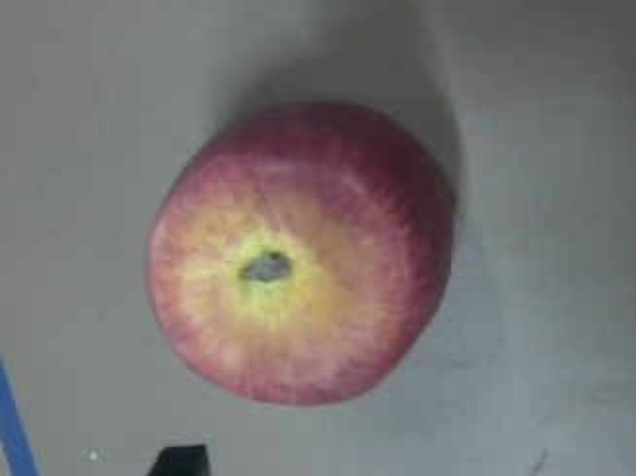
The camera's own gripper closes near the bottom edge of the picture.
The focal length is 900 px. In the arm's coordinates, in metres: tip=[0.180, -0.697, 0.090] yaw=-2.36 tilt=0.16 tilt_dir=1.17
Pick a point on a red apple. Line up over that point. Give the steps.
Red apple: pixel (298, 261)
Going straight down, the gripper lands at: (508, 276)
Error right in the image ≈ -0.044 m
Error up in the image ≈ 0.022 m
Image right, in the arm's axes = (cos(yaw), sin(yaw)) = (cos(-2.36), sin(-2.36)) = (-0.710, -0.704)
Image up, in the arm's axes = (-sin(yaw), cos(yaw)) = (0.704, -0.710)
Move = error right × image right + error up × image up = -0.044 × (-0.710, -0.704) + 0.022 × (0.704, -0.710) = (0.047, 0.015) m
New position = tip + move = (0.180, -0.697) + (0.047, 0.015) = (0.227, -0.682) m
Length of the move = √(0.047² + 0.015²) = 0.049 m
Lined up before moving (within 0.02 m)? 0.049 ≥ 0.02, so no
